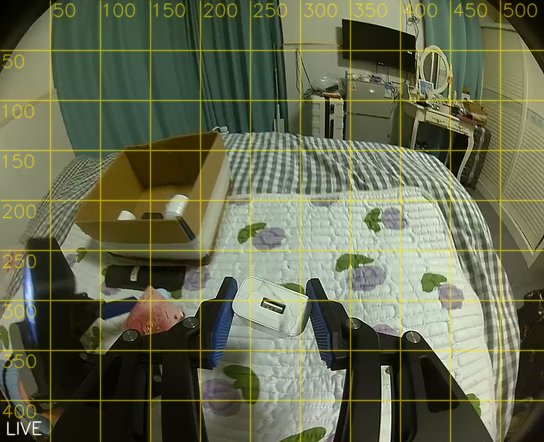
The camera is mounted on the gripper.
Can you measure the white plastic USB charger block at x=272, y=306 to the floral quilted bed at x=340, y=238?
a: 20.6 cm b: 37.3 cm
a
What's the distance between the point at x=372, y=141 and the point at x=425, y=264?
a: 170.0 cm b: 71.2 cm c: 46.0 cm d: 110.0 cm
a
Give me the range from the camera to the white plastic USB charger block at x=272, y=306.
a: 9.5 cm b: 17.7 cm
a
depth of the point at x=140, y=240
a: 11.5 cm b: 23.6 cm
b
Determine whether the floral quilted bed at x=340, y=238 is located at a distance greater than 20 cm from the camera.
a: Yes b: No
a
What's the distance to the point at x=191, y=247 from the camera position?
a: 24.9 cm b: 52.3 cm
a
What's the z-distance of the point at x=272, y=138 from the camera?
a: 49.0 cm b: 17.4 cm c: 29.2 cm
a
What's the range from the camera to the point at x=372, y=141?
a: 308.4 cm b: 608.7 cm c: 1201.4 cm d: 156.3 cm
d
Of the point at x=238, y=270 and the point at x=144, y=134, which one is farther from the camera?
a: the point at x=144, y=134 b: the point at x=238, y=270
a
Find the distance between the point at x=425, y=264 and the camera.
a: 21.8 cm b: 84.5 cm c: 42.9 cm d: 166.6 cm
a
